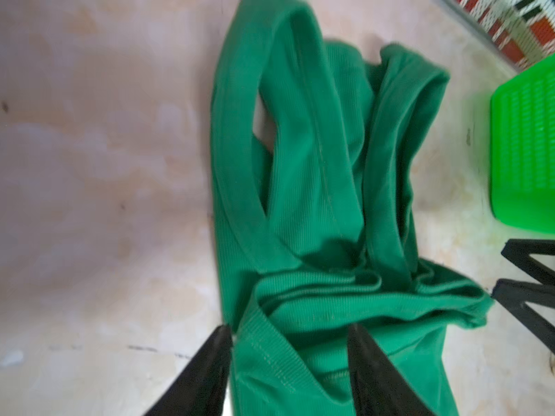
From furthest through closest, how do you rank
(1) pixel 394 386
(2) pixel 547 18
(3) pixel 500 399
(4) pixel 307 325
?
(2) pixel 547 18, (3) pixel 500 399, (4) pixel 307 325, (1) pixel 394 386

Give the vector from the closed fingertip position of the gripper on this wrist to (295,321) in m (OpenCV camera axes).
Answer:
(0.008, 0.017, 0.055)

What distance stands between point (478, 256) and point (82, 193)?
1.336ft

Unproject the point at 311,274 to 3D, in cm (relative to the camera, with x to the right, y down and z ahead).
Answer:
(2.3, 4.0, 15.2)

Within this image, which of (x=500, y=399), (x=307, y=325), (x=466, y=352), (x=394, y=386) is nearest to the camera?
(x=394, y=386)

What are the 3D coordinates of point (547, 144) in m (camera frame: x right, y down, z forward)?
(0.317, -0.070, 0.258)

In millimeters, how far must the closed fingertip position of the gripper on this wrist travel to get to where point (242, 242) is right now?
66

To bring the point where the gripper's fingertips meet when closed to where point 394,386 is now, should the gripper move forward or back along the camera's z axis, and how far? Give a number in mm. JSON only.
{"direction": "back", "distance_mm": 32}

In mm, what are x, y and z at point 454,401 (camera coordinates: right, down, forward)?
(187, 191, 240)

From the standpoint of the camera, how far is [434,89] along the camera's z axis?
0.608 ft

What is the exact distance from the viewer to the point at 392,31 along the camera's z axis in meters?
0.24

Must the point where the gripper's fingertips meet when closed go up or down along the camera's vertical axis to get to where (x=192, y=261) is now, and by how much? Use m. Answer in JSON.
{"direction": "up", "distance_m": 0.021}

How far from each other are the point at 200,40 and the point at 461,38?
35.9 centimetres

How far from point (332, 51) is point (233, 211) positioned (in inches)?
5.32

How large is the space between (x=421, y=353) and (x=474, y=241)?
181 mm

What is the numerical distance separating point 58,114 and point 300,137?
0.13 m

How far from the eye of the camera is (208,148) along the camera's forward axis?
0.487 feet

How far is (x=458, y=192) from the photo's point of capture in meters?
0.28

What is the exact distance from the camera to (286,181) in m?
0.16

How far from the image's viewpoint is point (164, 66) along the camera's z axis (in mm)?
140

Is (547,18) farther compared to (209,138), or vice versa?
(547,18)

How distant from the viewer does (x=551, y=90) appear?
26.2 cm

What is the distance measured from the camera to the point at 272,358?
0.13 meters

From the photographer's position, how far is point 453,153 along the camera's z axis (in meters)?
0.28

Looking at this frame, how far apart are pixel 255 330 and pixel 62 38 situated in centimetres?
17.2

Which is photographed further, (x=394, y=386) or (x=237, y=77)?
(x=237, y=77)

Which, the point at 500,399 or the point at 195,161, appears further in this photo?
the point at 500,399
